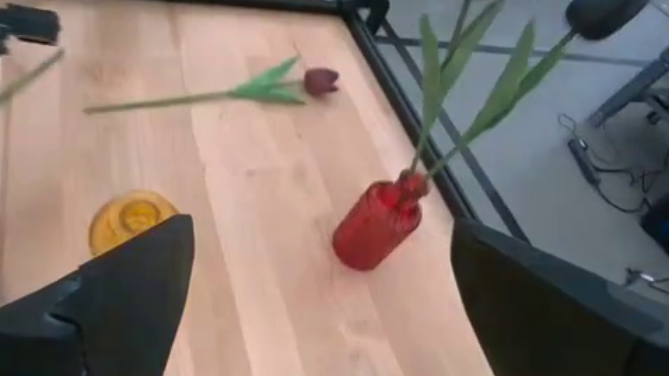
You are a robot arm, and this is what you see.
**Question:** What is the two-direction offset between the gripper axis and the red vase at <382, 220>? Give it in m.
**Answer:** right: 0.079 meters, down: 0.147 meters

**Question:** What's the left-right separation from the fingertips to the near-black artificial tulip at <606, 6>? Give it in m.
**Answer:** right: 0.198 meters

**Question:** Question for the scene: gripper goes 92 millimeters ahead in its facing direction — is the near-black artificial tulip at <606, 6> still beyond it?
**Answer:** yes

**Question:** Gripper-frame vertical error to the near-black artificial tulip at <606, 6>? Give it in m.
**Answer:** up: 0.044 meters

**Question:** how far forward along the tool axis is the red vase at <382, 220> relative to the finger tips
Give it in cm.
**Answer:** 27.4 centimeters

